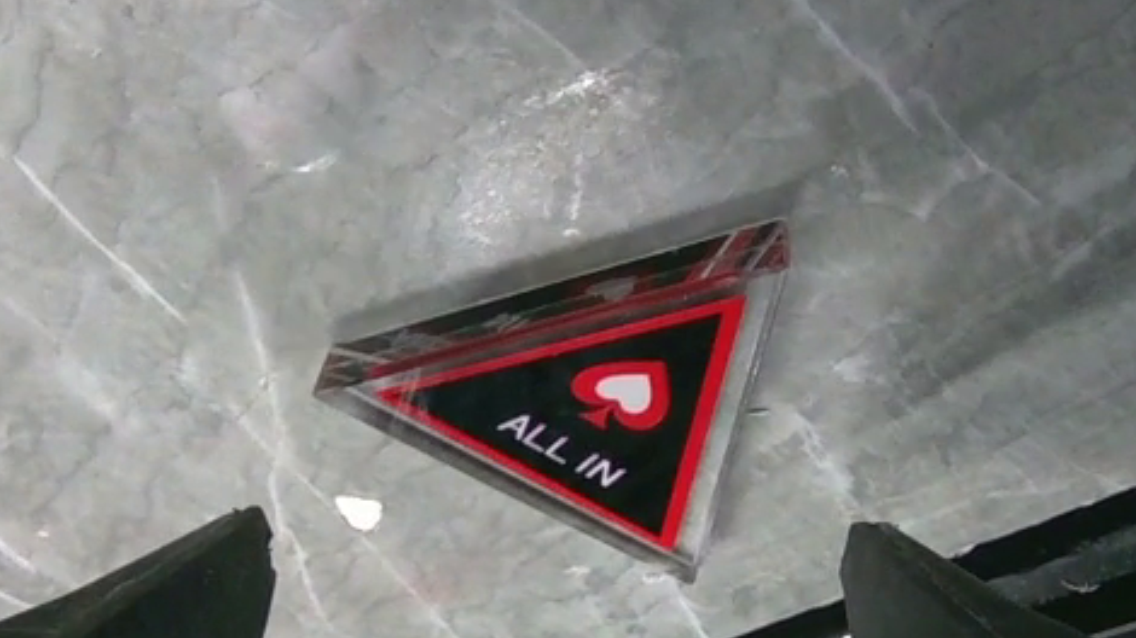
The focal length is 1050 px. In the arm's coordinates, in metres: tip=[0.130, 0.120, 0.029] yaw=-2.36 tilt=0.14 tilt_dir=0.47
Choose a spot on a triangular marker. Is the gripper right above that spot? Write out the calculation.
Triangular marker: at (586, 412)
Where the gripper would land: (569, 454)
Error right in the image ~ 0.002 m
Error up in the image ~ 0.009 m
Image right, in the arm's axes = (cos(yaw), sin(yaw)) = (cos(-2.36), sin(-2.36)) = (-0.710, -0.704)
Image up, in the arm's axes = (-sin(yaw), cos(yaw)) = (0.704, -0.710)
Move = error right * image right + error up * image up = 0.002 * (-0.710, -0.704) + 0.009 * (0.704, -0.710) = (0.005, -0.008) m
Target = tip + move = (0.130, 0.120) + (0.005, -0.008) = (0.135, 0.112) m
Distance to move = sqrt(0.005**2 + (-0.008)**2) = 0.009 m
Lined up (within 0.02 m)? 0.009 < 0.02, so yes
